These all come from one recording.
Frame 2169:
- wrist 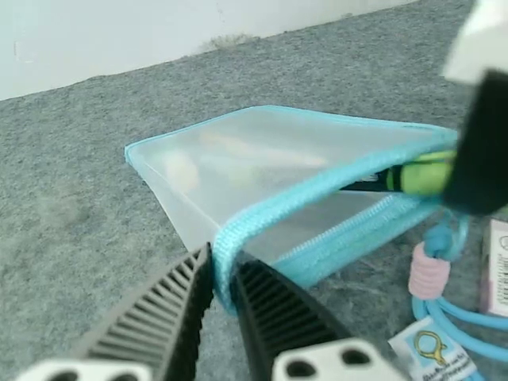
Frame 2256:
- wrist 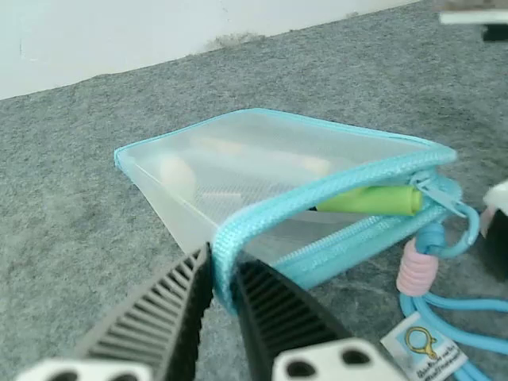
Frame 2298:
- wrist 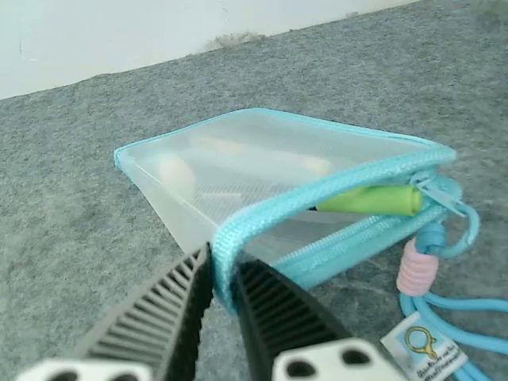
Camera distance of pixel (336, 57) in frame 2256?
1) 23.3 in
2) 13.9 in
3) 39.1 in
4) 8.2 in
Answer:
2)
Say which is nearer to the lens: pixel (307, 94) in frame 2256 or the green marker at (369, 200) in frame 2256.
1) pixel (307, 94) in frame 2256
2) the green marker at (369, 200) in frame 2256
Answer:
2)
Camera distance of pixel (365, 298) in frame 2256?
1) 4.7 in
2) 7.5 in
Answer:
2)
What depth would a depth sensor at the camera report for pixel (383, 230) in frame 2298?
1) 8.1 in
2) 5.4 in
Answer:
2)
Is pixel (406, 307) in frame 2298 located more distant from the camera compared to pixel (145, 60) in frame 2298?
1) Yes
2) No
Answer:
2)
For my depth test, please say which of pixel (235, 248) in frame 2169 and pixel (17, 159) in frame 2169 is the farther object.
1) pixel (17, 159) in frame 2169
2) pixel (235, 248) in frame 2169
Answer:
1)
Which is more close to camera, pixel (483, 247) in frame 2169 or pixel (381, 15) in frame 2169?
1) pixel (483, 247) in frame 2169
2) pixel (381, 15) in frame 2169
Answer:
1)
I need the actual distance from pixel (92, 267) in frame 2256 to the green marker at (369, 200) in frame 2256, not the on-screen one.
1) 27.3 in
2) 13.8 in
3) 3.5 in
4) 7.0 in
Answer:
4)
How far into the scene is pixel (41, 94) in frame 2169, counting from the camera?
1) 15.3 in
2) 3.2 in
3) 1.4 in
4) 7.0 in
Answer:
1)
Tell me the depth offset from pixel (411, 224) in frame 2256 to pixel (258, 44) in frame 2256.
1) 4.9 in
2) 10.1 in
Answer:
2)
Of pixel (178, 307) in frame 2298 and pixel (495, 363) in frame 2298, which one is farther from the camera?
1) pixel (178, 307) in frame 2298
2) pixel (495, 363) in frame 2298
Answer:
2)
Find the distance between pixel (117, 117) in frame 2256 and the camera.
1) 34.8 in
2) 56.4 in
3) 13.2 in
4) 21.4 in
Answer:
3)
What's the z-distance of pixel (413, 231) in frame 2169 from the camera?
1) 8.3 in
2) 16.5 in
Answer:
1)
